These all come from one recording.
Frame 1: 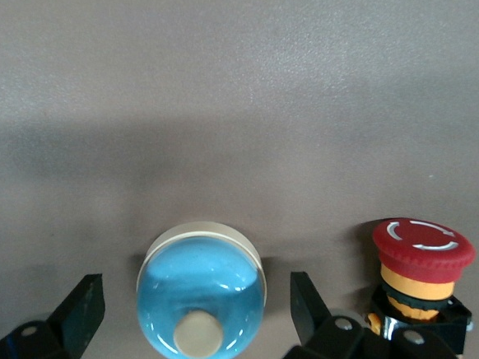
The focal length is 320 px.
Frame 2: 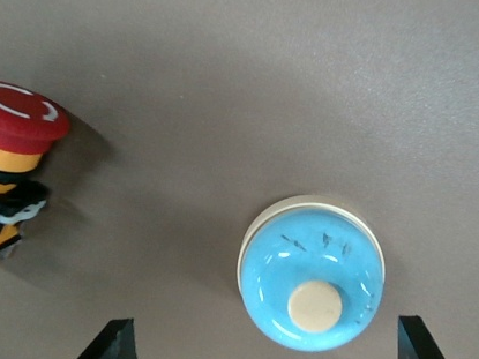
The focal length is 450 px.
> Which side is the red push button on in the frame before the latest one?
right
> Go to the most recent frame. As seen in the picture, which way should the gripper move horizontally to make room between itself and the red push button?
right
